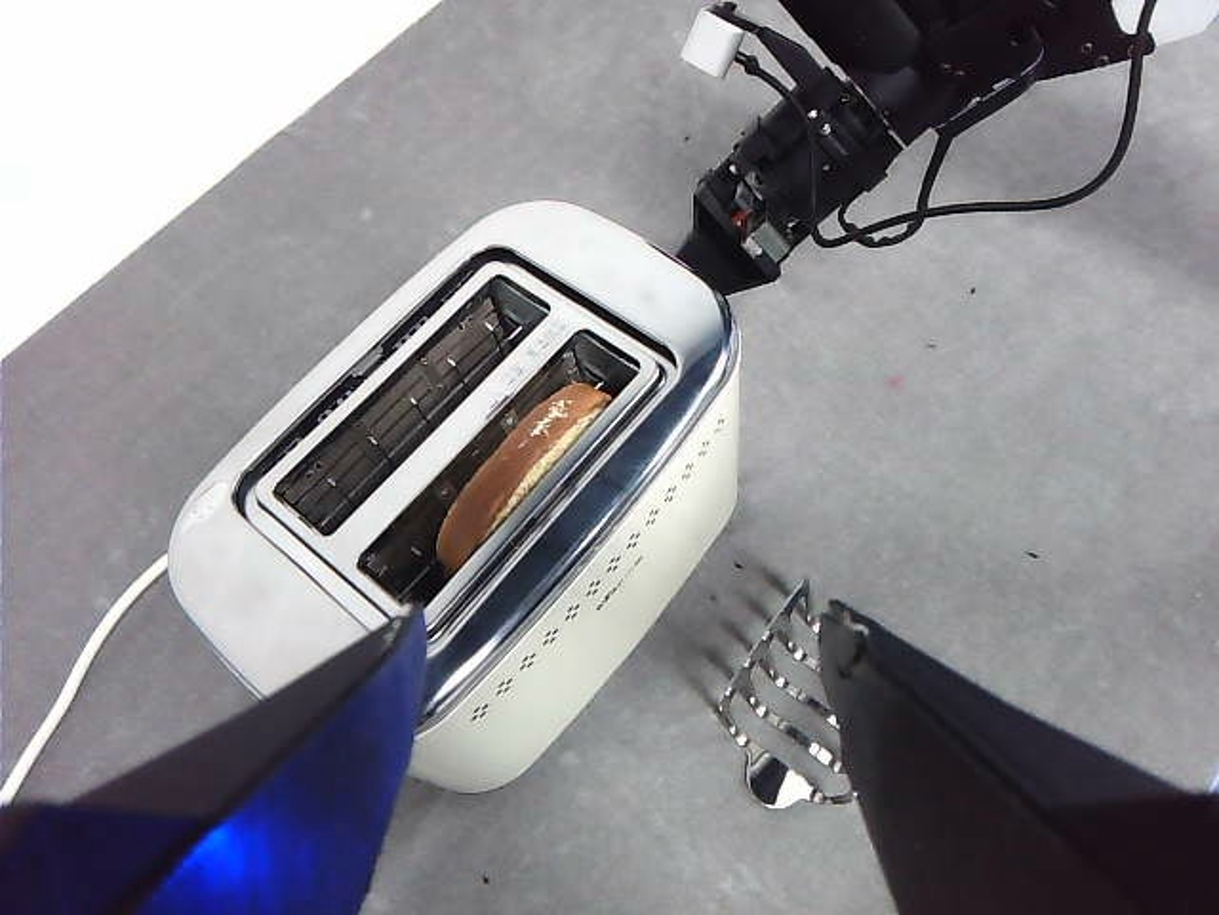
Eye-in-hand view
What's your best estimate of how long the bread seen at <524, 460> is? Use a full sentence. The estimate for the length of the bread seen at <524, 460> is 98 mm.
